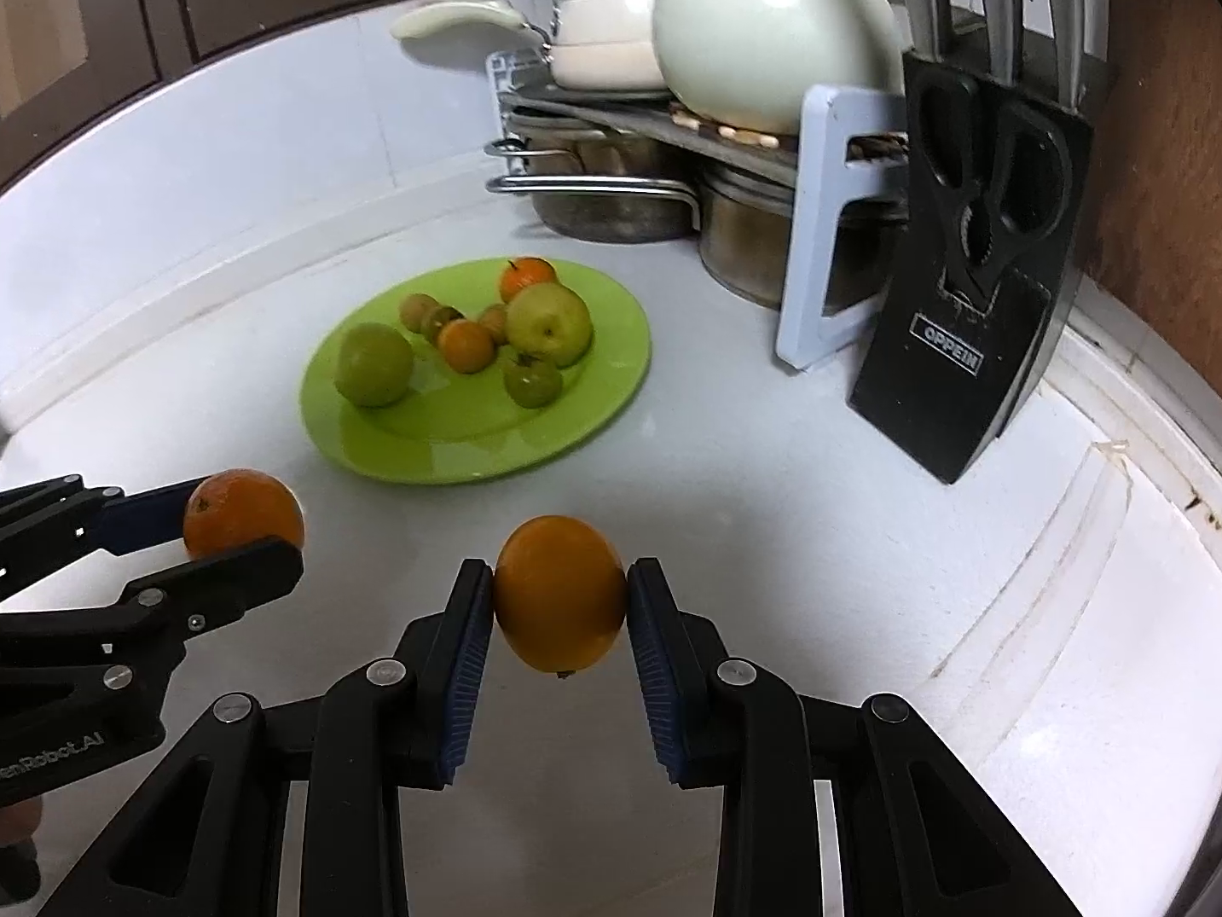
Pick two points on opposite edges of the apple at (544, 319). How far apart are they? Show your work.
Real size ≈ 5.1 cm
Edge pixels: (508, 304), (591, 338)
Size in pixels = √((591 - 508)² + (338 - 304)²) = 90 px
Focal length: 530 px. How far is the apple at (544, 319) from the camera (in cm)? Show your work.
Distance from the camera = focal length · real size / size in pixels = 530 · 5.1 / 90 = 30.0 cm
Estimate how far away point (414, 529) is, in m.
0.24
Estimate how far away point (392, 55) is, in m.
0.41
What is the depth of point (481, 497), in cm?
25.5
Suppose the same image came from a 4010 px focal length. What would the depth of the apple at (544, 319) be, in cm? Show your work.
Distance from the camera = focal length · real size / size in pixels = 4010 · 5.1 / 90 = 227.2 cm
